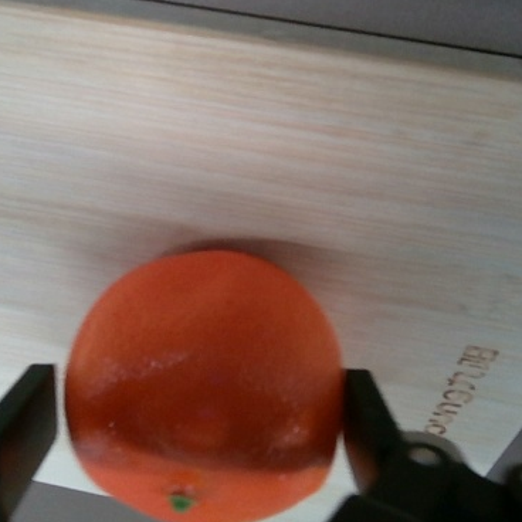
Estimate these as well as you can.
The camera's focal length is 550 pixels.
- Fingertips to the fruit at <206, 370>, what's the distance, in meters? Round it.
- roughly 0.05m
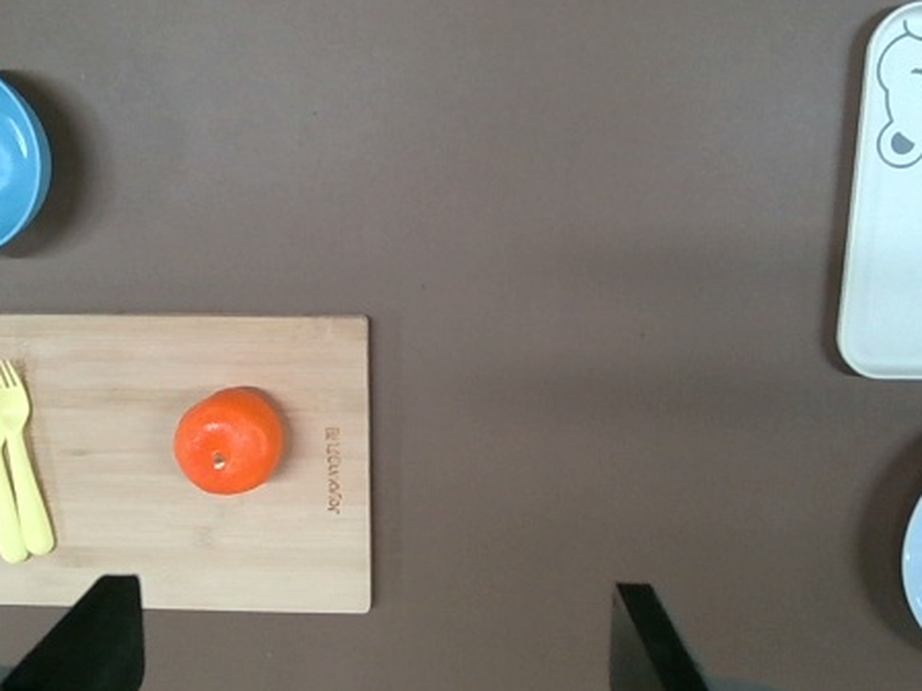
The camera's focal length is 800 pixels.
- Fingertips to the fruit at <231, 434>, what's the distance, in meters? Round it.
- roughly 0.40m
